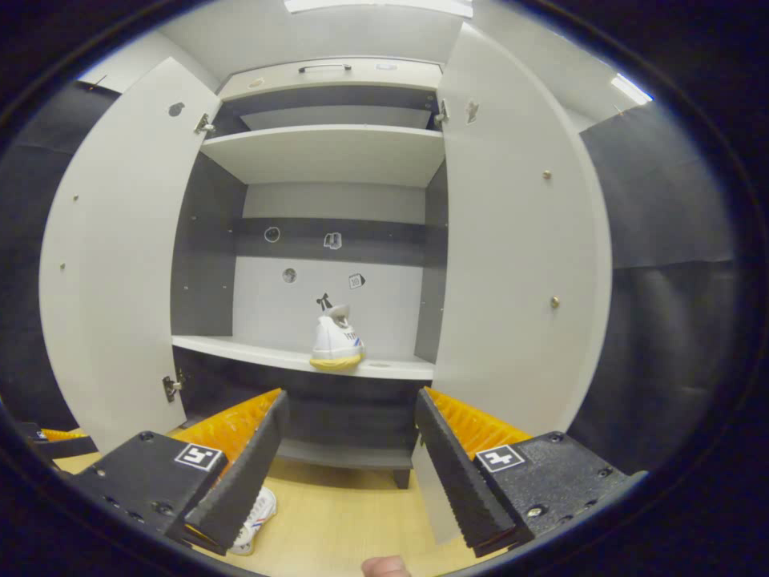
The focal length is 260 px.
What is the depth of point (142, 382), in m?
0.298
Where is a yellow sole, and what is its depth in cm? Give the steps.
Position in the image: (343, 363)
Edge pixels: (313, 366), (360, 361)
Size in pixels = sqrt((360 - 313)^2 + (366 - 361)^2) = 47 px
Real size ≈ 6.1 cm
Depth = focal length * real size / size in pixels = 260 * 6.1 / 47 = 33.7 cm
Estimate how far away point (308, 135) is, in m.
0.402
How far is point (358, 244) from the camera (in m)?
0.626
